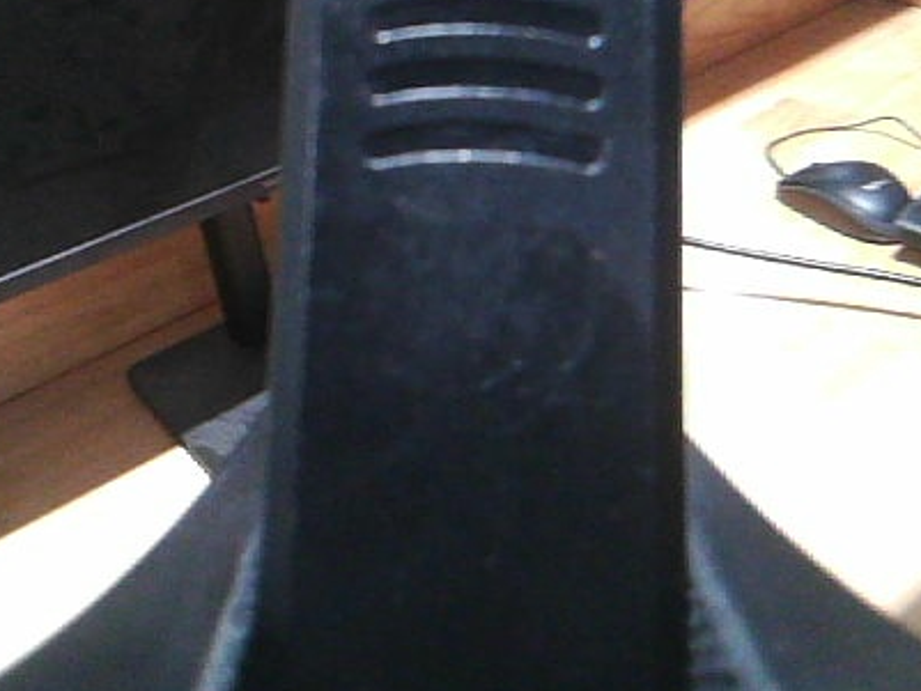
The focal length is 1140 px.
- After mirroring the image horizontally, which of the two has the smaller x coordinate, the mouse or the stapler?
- the mouse
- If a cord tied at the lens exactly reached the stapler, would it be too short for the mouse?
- yes
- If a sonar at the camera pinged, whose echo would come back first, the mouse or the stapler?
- the stapler
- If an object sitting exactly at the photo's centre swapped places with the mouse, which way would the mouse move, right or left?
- left
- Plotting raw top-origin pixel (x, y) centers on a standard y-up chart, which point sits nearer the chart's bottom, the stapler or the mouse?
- the mouse
